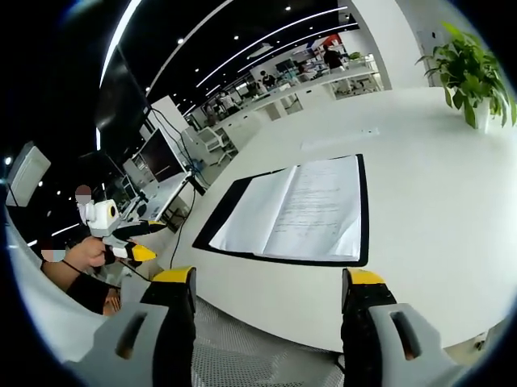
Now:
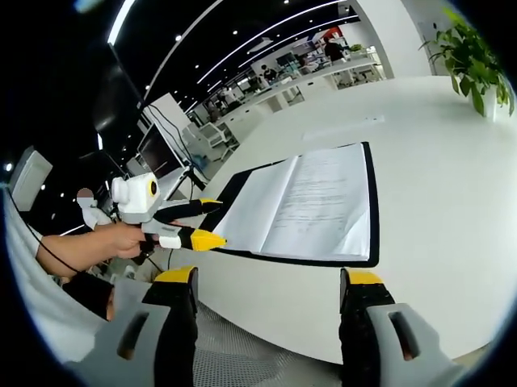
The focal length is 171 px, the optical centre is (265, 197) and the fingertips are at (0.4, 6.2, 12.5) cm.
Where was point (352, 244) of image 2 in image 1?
[344, 246]
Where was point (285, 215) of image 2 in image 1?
[285, 221]
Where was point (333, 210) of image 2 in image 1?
[328, 216]
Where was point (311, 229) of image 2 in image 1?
[309, 233]
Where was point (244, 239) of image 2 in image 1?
[246, 242]
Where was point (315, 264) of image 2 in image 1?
[312, 264]
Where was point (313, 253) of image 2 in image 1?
[310, 254]
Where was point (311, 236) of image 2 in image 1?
[309, 240]
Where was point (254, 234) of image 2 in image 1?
[256, 237]
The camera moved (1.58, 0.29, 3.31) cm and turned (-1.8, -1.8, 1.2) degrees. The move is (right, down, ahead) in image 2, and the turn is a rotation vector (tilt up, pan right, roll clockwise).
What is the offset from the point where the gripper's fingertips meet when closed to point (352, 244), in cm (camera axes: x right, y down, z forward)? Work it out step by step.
Same point in image 1: (344, 246)
Lens distortion: too large to triangulate
Estimated depth ≈ 21.2 cm
Right of the camera ≈ 12.2 cm
Down from the camera ≈ 6.6 cm
From the fingertips = (right, down, depth) − fingertips = (12.2, 6.6, 21.2) − (0.4, 6.2, 12.5) = (11.8, 0.4, 8.7) cm
Between the fingers? no
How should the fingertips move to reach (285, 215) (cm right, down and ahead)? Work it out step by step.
Same point in image 1: (285, 221)
Lens distortion: small
Corrected for the turn = (285, 221) rotated by (1.8, 1.8, -1.2) degrees = (291, 215)
Disparity in x = 291 − 285 = 6 px, too small to triangulate
Estimated depth ≈ 33.3 cm
Right of the camera = (x − centre x) × depth / focal length = (285 − 265) × 33.3 / 171 = 3.9 cm
Down from the camera = (y − centre y) × depth / focal length = (215 − 197) × 33.3 / 171 = 3.5 cm
From the fingertips = (right, down, depth) − fingertips = (3.9, 3.5, 33.3) − (0.4, 6.2, 12.5) = (3.5, -2.7, 20.8) cm
Between the fingers? no
